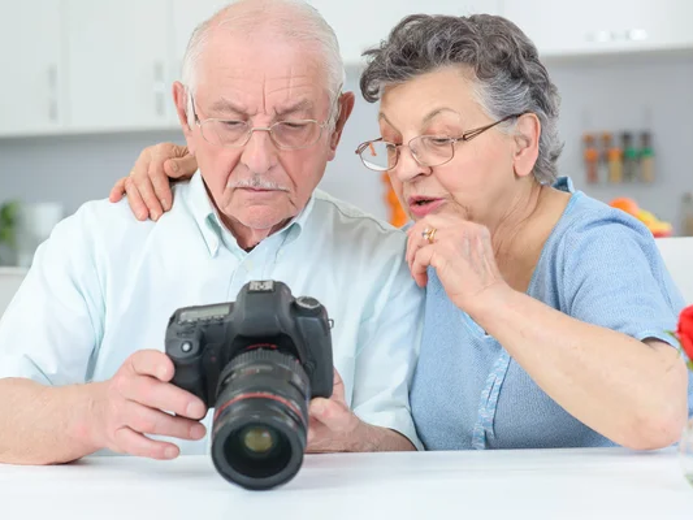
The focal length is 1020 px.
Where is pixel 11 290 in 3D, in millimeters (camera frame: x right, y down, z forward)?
(-876, 80, 2649)

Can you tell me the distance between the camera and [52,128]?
13.2ft

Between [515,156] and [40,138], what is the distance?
329cm

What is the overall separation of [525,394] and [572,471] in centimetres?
28

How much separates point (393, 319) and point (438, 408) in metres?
0.17

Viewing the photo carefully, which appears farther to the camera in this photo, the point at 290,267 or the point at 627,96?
the point at 627,96

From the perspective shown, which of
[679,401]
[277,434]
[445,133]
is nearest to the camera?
[277,434]

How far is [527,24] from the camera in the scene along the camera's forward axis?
3.69 meters

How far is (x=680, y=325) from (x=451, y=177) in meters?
0.49

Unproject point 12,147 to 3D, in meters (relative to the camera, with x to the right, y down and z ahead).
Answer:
(-1.43, -0.48, 4.34)

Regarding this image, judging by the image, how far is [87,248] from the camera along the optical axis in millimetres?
1465

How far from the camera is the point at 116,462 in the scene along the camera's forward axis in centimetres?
114

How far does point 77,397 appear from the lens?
1.14m

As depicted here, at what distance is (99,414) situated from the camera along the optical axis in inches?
43.4

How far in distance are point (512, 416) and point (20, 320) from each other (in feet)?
2.22

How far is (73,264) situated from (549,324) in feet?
2.30

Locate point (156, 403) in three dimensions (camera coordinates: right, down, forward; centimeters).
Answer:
(-19, 14, 100)

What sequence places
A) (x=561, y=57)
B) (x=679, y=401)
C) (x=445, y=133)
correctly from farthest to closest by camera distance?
1. (x=561, y=57)
2. (x=445, y=133)
3. (x=679, y=401)

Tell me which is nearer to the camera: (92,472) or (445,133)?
(92,472)

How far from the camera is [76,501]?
949 millimetres

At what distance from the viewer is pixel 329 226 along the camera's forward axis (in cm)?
157

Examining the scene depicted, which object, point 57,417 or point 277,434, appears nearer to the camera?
point 277,434

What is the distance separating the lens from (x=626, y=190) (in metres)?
3.95
